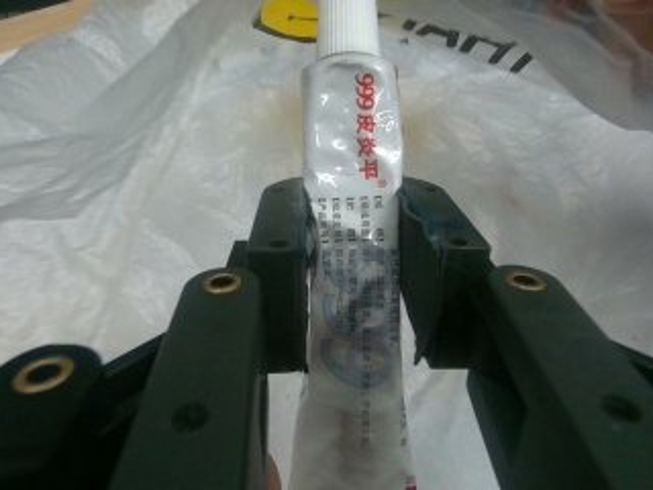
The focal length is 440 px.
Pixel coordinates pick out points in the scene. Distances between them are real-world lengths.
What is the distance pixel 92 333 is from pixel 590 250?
0.271 m

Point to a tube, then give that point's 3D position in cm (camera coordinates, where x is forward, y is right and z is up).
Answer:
[356, 184], at (10.5, 0.7, 1.4)

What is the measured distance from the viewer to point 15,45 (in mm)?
349

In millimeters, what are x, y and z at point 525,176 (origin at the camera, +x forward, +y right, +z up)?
(297, 134, 46)

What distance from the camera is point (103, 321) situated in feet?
0.652

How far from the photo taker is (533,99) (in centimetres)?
35.8

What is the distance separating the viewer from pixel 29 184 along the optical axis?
24.6cm

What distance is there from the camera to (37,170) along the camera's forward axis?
253mm

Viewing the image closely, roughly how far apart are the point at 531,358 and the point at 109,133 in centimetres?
28.5

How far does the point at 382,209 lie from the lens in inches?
4.10

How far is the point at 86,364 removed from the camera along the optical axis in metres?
0.061

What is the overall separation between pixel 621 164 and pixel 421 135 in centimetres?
14.3

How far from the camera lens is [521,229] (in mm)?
266

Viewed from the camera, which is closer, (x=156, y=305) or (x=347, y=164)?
(x=347, y=164)

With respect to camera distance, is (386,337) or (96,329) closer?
(386,337)

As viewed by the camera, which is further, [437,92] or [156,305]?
[437,92]

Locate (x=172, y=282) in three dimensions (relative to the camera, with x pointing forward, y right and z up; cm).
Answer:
(21.6, -7.5, -1.8)

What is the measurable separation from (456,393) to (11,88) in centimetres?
33.4
